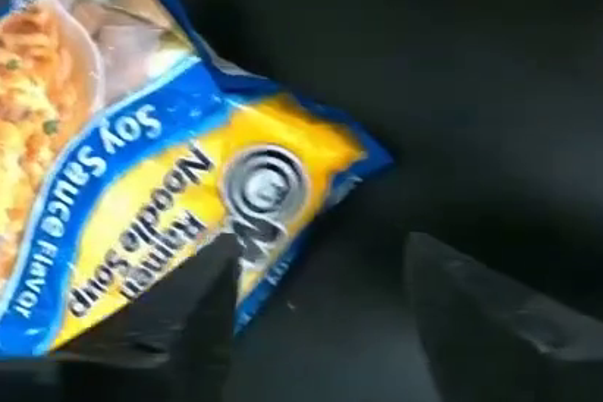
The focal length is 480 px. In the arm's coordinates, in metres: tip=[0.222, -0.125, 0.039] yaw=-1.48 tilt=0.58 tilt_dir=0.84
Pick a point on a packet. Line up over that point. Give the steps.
Packet: at (82, 160)
Going straight down, the gripper lands at: (376, 245)
Gap right in the picture ≈ -0.068 m
Gap up in the picture ≈ 0.024 m
Picture right, in the arm's axes = (cos(yaw), sin(yaw)) = (cos(-1.48), sin(-1.48)) = (0.091, -0.996)
Picture up, in the arm's axes = (-sin(yaw), cos(yaw)) = (0.996, 0.091)
Move = gap right × picture right + gap up × picture up = -0.068 × (0.091, -0.996) + 0.024 × (0.996, 0.091) = (0.018, 0.070) m
New position = tip + move = (0.222, -0.125) + (0.018, 0.070) = (0.240, -0.055) m
Length of the move = √(0.018² + 0.070²) = 0.072 m
Already lined up (within 0.02 m)? 0.072 ≥ 0.02, so no
